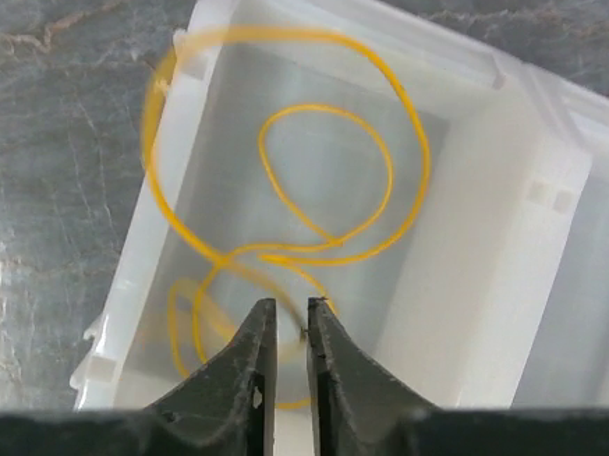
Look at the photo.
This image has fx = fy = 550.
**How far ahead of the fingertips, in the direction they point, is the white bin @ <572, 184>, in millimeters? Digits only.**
43

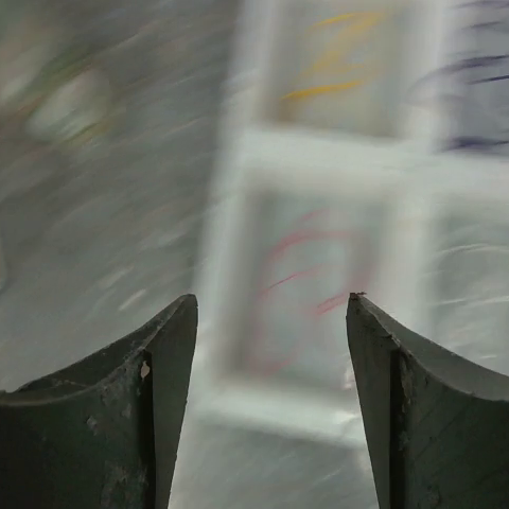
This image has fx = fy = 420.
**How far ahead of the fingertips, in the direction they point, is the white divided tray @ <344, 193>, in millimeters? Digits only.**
141

